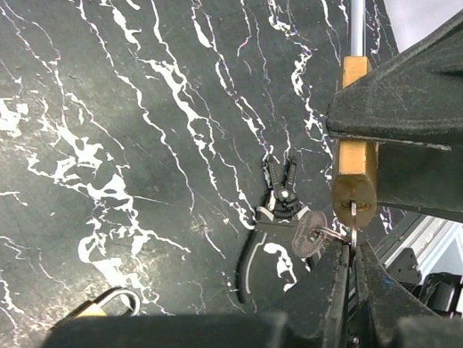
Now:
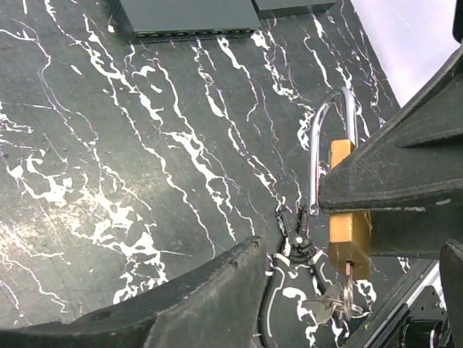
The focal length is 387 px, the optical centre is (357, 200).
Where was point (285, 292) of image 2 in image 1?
[266, 247]
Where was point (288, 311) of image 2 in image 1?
[267, 268]
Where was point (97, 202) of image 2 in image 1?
[59, 135]
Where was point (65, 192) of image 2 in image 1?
[19, 120]
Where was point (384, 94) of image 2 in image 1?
[386, 41]
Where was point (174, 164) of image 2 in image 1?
[152, 98]
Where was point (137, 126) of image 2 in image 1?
[109, 48]
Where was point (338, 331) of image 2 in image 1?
hidden
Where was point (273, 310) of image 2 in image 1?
[253, 266]
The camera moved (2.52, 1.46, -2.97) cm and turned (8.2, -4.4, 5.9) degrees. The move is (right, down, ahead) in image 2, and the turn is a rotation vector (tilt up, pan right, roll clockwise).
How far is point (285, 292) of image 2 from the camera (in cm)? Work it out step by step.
In image 1: (266, 247)
Lens distortion: small
With the camera's turn undone = (266, 247) rotated by (-8.2, 4.4, -5.9) degrees = (303, 311)
Shift in y = 311 - 292 = 19 px
Pixels from centre = 311 - 200 = 111 px
Depth = (focal length * move down - pixels from centre * move ahead) / shift = (387 * 1.46 - 111 * (-2.97)) / 19 = (565.02 - (-329.67)) / 19 = 894.69 / 19 = 47.1 cm
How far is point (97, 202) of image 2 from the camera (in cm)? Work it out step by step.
In image 1: (59, 135)
Lens distortion: too large to triangulate
Estimated depth ~ 34.5 cm
